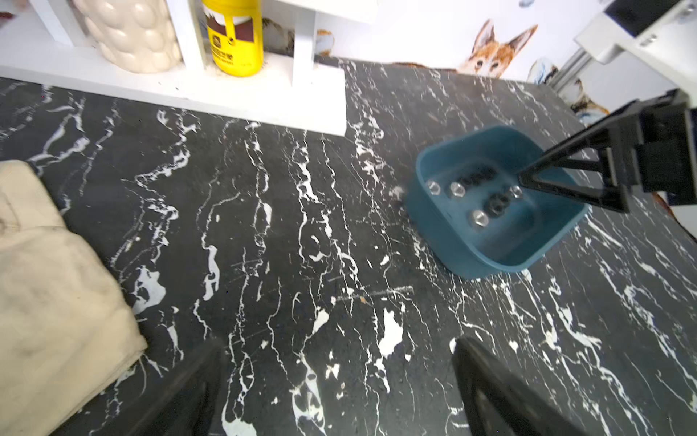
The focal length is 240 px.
Seen from the camera, the point at (238, 237) lies at a depth of 10.4 inches.
The distance from the camera to the point at (62, 148) is 10.6 inches.
Between the point at (513, 104) and the point at (355, 267), the one more in the foreground is the point at (355, 267).
Comparing how far the point at (435, 369) and the point at (500, 386) are from the camera, the farther is the point at (435, 369).
